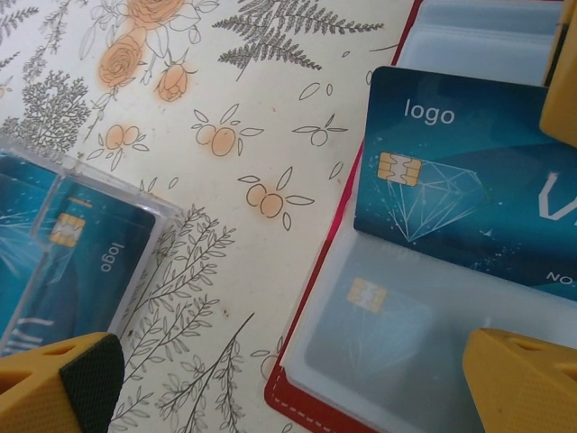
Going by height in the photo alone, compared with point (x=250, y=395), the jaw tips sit higher.
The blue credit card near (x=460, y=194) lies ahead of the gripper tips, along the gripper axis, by 17mm.
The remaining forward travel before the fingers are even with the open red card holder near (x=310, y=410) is 6mm.
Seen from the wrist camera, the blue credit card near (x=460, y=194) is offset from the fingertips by 44mm to the right.
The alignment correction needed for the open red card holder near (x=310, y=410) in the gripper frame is 6mm to the right and 33mm down.
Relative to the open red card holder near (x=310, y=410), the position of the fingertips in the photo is higher.
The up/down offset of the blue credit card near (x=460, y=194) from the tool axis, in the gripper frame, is 37mm up.
